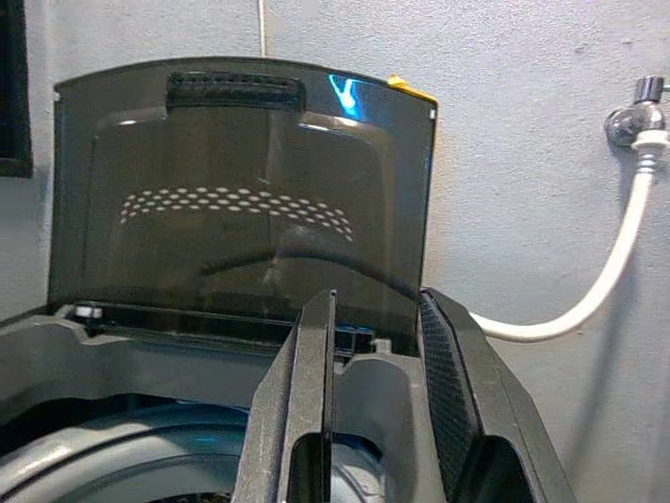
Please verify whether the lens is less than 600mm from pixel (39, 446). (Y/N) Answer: Y
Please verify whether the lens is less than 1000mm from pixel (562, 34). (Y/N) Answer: Y
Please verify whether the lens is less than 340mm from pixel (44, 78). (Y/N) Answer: N
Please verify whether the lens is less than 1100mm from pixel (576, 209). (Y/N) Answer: Y
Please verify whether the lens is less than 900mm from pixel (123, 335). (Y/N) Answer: Y
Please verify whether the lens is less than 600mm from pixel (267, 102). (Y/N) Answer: Y
